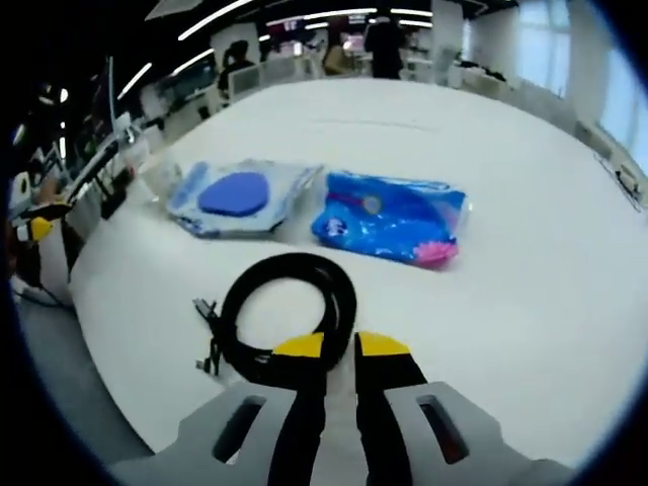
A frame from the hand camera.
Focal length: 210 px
[request] Tell me if the point at column 436, row 217 is beyond 10 inches from the camera. (yes/no)
[reply] no
[request] Work out how far the point at column 349, row 185 is from the point at column 287, row 307.
[reply] Estimated: 4.5 inches.
[request] I want to know how far the point at column 347, row 128 is from the camera.
[reply] Its depth is about 13.7 inches.
[request] Is the point at column 361, row 136 nearer to the camera than the point at column 287, row 307, or the other way round?
[reply] Pretty sure it's the point at column 287, row 307.
[request] Checking: how far is the point at column 349, row 185 from my camera right now?
[reply] Roughly 7.4 inches.
[request] Estimate how far from the lens the point at column 217, row 311 is.
[reply] Estimated at 5.9 inches.
[request] Where along the depth axis is the point at column 401, row 336, counting from the camera?
[reply] Depth: 5.0 inches.
